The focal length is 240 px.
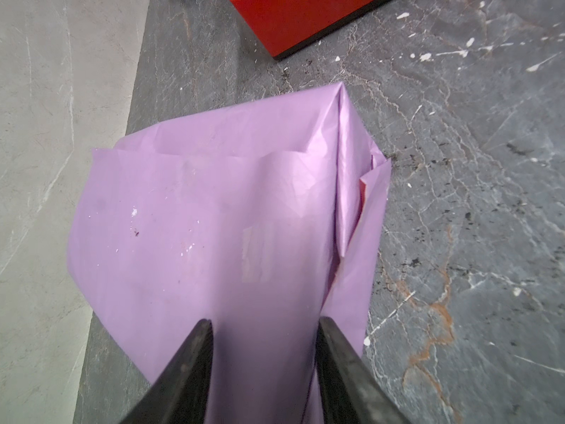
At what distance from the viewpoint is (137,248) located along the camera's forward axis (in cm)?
13.7

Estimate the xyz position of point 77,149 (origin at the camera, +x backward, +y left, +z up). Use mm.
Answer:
(-358, 334, 95)

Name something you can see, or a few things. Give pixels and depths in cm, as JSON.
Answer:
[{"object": "paper", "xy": [220, 220], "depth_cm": 10.4}]

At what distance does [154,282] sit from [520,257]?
170mm

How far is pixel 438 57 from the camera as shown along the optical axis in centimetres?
14.2

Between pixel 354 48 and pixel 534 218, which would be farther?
pixel 354 48

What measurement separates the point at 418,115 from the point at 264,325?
0.14 meters

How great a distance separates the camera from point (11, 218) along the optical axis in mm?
289

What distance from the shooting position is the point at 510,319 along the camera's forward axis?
0.11 metres

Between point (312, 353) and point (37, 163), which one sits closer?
point (312, 353)

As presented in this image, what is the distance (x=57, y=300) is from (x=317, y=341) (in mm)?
409

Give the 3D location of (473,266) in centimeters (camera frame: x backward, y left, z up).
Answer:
(-11.7, -8.7, -2.3)

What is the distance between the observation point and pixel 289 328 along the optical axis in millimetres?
78

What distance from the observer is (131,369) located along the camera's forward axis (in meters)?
0.24

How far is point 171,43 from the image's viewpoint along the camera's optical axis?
36.0cm

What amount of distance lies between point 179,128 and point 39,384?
389 millimetres

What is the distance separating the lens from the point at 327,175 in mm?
79
